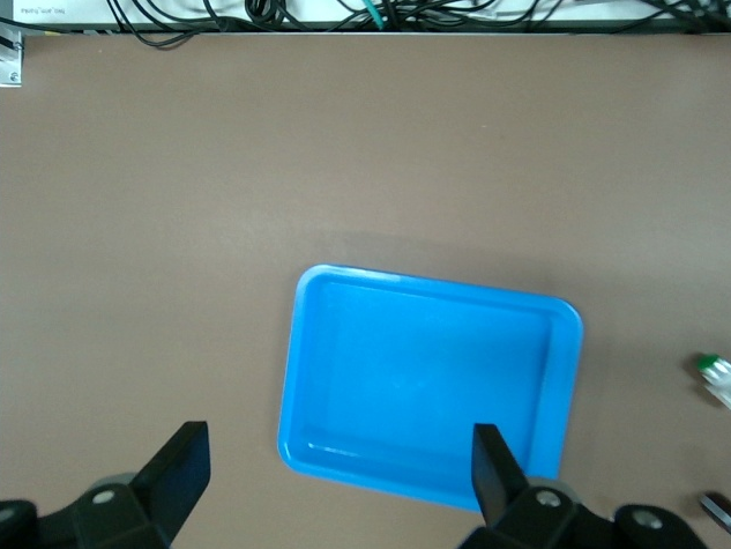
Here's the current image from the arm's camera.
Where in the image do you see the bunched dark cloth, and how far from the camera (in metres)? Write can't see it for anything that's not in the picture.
can't see it

What depth would a depth sensor at the camera report for point (597, 364)? Give it in metres. Digits only.
0.523

quick check: point (201, 444) or the blue tray near (549, 316) closer to cam? Write can't see it for anything that's not in the picture.
point (201, 444)

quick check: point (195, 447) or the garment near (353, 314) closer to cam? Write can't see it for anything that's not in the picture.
can't see it

I need to know: is point (101, 182) over 1 metre from the camera? Write 1 for yes and 0 for no.
0

